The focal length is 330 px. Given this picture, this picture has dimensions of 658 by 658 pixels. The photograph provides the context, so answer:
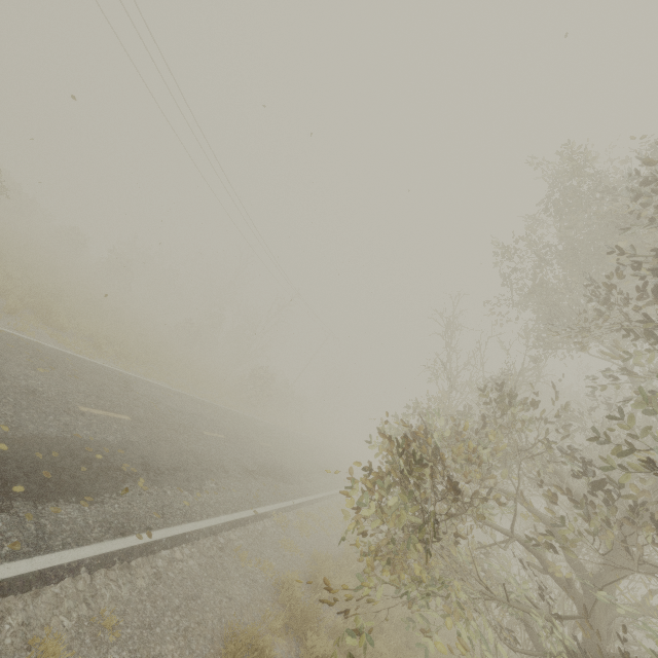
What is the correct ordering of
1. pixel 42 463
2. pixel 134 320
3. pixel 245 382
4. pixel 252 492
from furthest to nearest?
pixel 245 382
pixel 134 320
pixel 252 492
pixel 42 463

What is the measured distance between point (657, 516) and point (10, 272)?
64.2 feet

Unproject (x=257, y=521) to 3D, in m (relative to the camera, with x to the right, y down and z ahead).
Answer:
(-2.00, 5.40, 9.21)

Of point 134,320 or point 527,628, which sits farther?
point 134,320

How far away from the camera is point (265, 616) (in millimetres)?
5984

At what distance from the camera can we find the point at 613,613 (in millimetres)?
6578

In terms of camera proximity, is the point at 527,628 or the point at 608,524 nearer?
the point at 608,524

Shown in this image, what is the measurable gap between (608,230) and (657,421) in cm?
545

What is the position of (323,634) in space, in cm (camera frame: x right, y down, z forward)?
(-11, 580, 624)

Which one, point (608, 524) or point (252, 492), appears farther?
point (252, 492)

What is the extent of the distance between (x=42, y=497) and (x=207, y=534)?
3.34m

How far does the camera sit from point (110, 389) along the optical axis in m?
9.72

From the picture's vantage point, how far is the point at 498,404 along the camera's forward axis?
270 inches

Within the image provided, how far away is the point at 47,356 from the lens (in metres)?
8.92

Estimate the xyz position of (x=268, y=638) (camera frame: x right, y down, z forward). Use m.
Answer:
(-0.96, 4.95, 5.26)

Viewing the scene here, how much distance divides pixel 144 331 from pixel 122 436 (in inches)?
598

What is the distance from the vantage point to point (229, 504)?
8.65 meters

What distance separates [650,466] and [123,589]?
659 centimetres

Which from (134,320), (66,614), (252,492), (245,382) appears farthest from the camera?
(245,382)

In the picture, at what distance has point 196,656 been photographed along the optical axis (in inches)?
177

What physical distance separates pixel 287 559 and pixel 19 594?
20.5 ft

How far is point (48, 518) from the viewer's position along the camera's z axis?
4543mm
